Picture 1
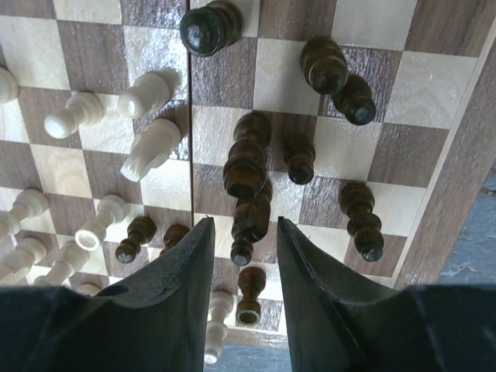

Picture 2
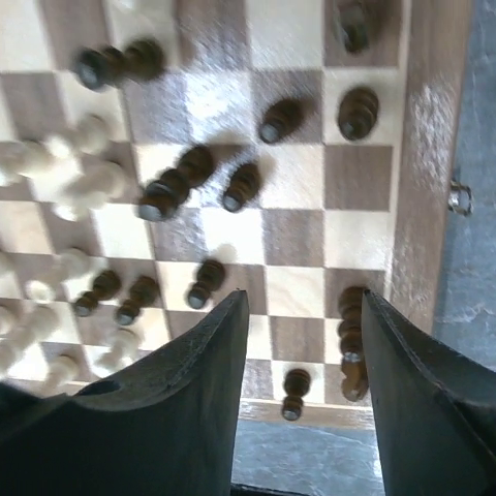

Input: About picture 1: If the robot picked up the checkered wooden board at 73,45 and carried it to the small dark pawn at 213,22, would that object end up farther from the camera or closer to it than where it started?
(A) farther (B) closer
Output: B
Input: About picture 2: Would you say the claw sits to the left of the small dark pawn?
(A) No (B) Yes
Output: A
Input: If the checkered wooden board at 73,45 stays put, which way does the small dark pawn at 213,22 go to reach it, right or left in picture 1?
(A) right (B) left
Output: B
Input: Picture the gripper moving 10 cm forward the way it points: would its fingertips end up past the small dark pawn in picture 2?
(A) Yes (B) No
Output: A
